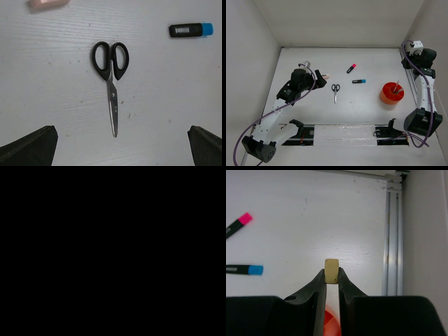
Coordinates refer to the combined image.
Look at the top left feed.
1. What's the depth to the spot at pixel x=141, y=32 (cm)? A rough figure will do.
40 cm
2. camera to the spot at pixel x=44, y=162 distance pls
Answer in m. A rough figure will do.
0.13 m
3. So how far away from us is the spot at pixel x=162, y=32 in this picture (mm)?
423 mm
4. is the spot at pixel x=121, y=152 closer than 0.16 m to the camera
nope
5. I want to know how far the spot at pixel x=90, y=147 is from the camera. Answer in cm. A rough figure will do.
35 cm
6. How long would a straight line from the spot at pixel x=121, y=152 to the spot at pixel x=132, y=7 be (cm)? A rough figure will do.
25 cm
